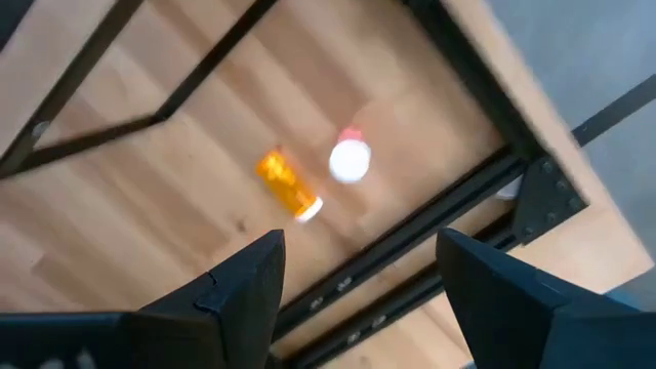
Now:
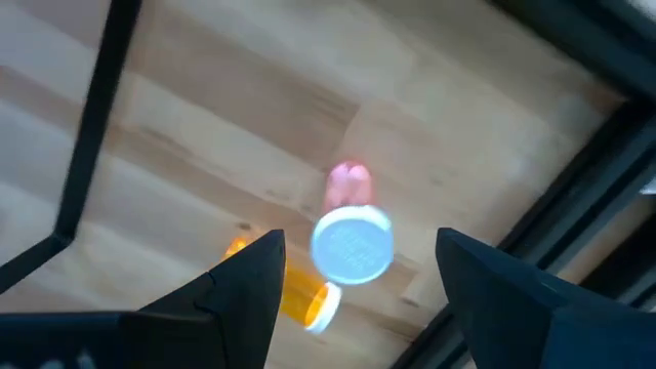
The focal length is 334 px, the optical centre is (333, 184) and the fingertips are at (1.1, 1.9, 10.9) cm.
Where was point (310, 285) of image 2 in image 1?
[305, 194]
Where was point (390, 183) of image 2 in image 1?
[373, 148]
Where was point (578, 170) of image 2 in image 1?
[470, 175]
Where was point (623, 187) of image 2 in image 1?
[485, 189]
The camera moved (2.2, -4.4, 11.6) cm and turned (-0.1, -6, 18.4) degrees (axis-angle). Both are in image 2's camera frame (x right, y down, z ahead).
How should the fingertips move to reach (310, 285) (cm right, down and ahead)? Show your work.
In image 1: (305, 194)
Lens distortion: small
Corrected for the turn = (305, 194) rotated by (0.1, 6, -18.4) degrees = (344, 196)
Shift in y = 196 - 285 = -89 px
Pixels from centre = 196 - 184 = 12 px
Depth = (focal length * move down - pixels from centre * move ahead) / shift = (334 * (-4.4) - 12 * 11.6) / (-89) = (-1469.6 - 139.2) / (-89) = -1608.8 / (-89) = 18.1 cm
Right of the camera = (x - centre x) * depth / focal length = (310 - 333) * 18.1 / 334 = -1.2 cm
Down from the camera = (y - centre y) * depth / focal length = (285 - 184) * 18.1 / 334 = 5.5 cm
From the fingertips = (right, down, depth) - fingertips = (-1.2, 5.5, 18.1) - (1.1, 1.9, 10.9) = (-2.3, 3.6, 7.2) cm
Between the fingers? no
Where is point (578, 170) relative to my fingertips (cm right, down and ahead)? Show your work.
In image 1: (470, 175)
Lens distortion: small
Corrected for the turn = (470, 175) rotated by (0.1, 6, -18.4) degrees = (502, 123)
Shift in x = 502 - 578 = -76 px
Pixels from centre = 502 - 333 = 169 px
Depth = (focal length * move right - pixels from centre * move ahead) / shift = (334 * 2.2 - 169 * 11.6) / (-76) = (734.8 - 1960.4) / (-76) = -1225.6 / (-76) = 16.1 cm
Right of the camera ~ 12.0 cm
Down from the camera ~ -0.7 cm
From the fingertips = (right, down, depth) - fingertips = (12.0, -0.7, 16.1) - (1.1, 1.9, 10.9) = (10.9, -2.6, 5.2) cm
Between the fingers? no
